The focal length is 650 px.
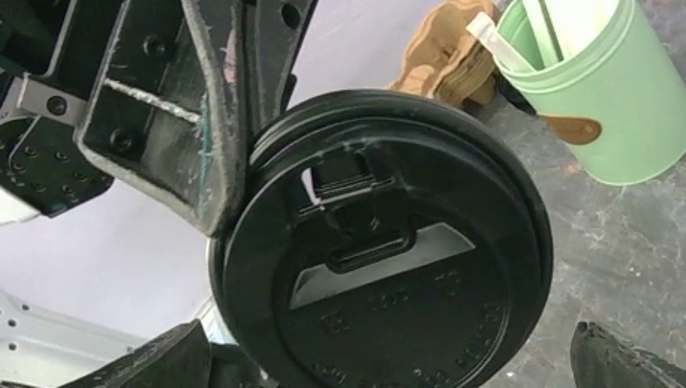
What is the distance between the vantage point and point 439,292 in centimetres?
16.0

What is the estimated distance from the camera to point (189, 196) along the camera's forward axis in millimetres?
165

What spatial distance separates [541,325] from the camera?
52.7 cm

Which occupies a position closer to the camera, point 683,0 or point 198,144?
point 198,144

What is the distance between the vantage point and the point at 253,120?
0.553 feet

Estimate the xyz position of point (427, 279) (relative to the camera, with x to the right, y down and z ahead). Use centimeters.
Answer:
(2.1, 2.1, 15.8)

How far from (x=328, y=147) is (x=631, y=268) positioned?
0.426 metres

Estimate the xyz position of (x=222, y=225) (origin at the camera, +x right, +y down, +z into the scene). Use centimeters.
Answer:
(-2.7, 0.7, 15.1)

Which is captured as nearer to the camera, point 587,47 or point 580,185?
point 587,47

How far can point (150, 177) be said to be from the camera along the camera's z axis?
0.618 ft

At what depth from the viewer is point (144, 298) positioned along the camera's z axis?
89.4cm

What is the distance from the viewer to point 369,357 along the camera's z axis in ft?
0.546

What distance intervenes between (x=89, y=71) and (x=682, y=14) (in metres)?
0.559

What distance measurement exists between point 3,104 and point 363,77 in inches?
22.87

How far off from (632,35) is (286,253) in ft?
1.284

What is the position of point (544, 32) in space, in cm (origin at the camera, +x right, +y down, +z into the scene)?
(15.6, -12.4, 50.3)

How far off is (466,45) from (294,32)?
1.633 ft

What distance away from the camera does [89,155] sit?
20.0 centimetres

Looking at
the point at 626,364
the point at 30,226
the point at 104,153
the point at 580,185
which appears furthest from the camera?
the point at 30,226

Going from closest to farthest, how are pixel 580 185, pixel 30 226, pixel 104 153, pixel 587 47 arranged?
1. pixel 104 153
2. pixel 587 47
3. pixel 580 185
4. pixel 30 226

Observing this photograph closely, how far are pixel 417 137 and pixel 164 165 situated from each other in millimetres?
80

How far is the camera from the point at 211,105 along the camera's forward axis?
0.543ft

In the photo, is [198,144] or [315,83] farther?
[315,83]
